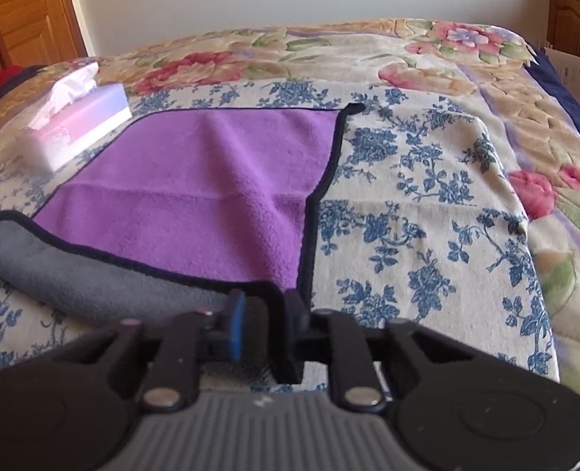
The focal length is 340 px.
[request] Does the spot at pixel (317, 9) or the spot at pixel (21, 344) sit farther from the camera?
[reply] the spot at pixel (317, 9)
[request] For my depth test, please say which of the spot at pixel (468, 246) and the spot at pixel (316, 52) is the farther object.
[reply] the spot at pixel (316, 52)
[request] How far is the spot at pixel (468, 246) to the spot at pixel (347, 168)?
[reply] approximately 13 centimetres
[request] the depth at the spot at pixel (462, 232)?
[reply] approximately 22 centimetres
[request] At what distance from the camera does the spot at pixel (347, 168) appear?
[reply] approximately 29 centimetres
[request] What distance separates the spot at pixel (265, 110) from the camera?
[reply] approximately 38 centimetres
